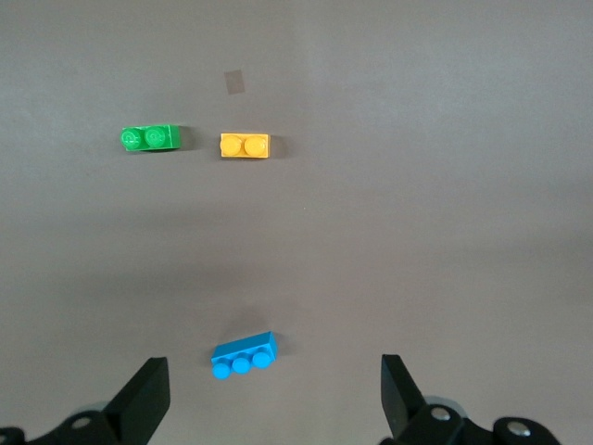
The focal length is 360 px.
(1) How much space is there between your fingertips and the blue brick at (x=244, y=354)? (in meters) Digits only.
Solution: 0.414
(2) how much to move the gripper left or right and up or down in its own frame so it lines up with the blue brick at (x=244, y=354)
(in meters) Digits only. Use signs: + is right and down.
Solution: (-0.075, 0.167)
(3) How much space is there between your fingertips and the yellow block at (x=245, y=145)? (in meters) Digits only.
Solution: 0.354
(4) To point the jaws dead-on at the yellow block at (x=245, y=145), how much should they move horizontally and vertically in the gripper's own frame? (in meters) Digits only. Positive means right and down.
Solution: (-0.061, -0.141)
